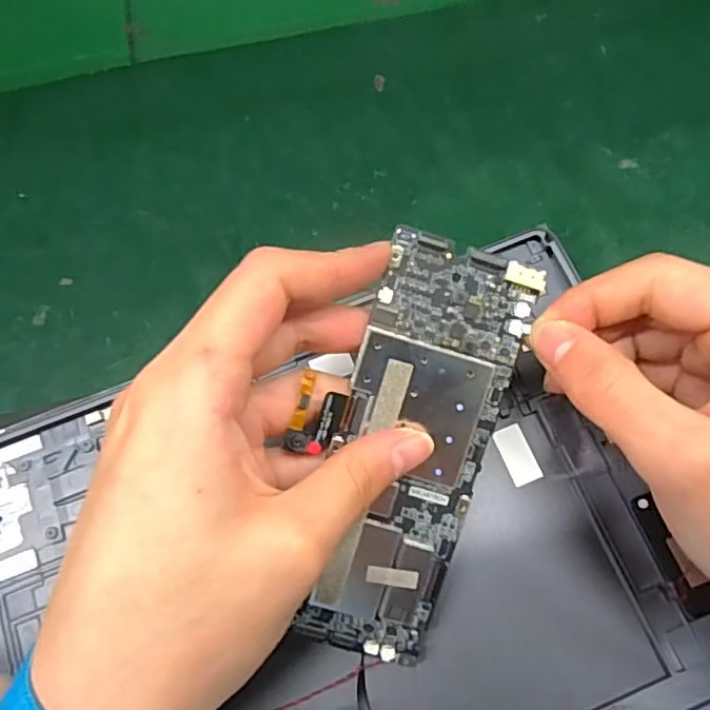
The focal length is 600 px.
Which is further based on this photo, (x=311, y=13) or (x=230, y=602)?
(x=311, y=13)

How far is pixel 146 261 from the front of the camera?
27.2cm

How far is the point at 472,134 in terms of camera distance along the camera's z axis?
29.0 centimetres

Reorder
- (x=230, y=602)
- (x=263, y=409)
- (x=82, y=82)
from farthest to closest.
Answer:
(x=82, y=82), (x=263, y=409), (x=230, y=602)

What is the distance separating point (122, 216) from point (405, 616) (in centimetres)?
21.3

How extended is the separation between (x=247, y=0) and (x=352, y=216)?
15.5 cm

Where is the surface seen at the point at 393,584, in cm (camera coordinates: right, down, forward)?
(1.1, 6.8, 18.0)

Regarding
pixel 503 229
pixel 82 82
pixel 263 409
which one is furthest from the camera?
pixel 82 82

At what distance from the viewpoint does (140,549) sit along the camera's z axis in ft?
0.409

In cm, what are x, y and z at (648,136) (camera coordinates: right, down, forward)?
(13.9, -10.4, 28.6)

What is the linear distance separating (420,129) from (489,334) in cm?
15.5

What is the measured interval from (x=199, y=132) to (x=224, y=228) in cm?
5.5

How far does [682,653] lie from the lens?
0.626ft

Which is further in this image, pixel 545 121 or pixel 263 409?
pixel 545 121

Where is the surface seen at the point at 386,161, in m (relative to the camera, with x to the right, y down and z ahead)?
(0.015, -0.092, 0.286)

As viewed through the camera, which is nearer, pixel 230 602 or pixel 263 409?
pixel 230 602

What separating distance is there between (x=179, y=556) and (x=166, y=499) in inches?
0.47

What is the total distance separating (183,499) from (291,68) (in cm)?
24.8

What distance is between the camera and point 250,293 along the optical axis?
14.4 cm

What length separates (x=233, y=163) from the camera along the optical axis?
28.8 cm

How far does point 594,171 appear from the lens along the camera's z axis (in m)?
0.282

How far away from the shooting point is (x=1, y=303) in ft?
0.873

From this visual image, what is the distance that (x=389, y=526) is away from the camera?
17.9 cm
